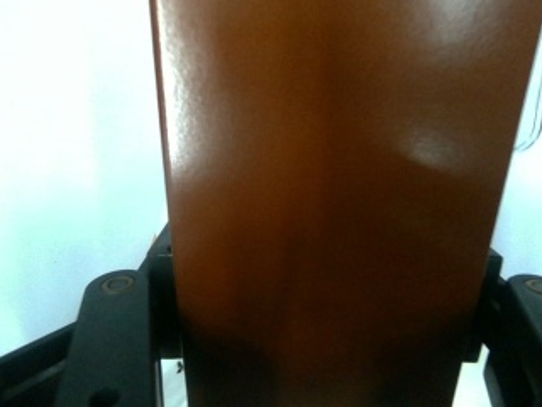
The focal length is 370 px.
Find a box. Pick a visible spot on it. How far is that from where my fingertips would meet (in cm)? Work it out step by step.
Where the fingertips would meet: at (297, 224), depth ≈ 11.2 cm
Box: at (334, 204), depth ≈ 6.4 cm
Forward = object depth - fingertip depth = 6.4 - 11.2 = -4.8 cm
Right of the fingertips ≈ 0.3 cm
Down from the fingertips ≈ -0.6 cm
Total distance = √(forward² + right² + down²) = √((-4.8)² + 0.3² + (-0.6)²) = 4.8 cm
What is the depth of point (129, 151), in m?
0.229
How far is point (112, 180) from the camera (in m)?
0.233
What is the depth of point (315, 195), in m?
0.064
